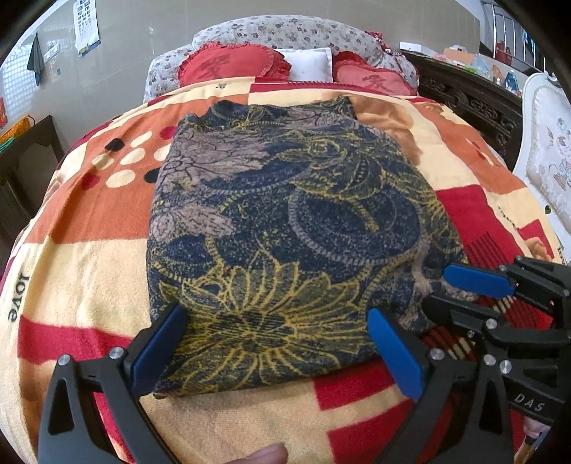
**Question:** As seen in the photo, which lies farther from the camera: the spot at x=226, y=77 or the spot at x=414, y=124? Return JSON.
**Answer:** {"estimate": "spot at x=226, y=77"}

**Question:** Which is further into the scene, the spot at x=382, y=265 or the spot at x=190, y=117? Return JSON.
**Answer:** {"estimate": "spot at x=190, y=117"}

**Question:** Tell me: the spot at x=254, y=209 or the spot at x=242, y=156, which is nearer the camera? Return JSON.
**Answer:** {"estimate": "spot at x=254, y=209"}

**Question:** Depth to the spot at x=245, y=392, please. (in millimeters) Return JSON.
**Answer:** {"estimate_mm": 85}

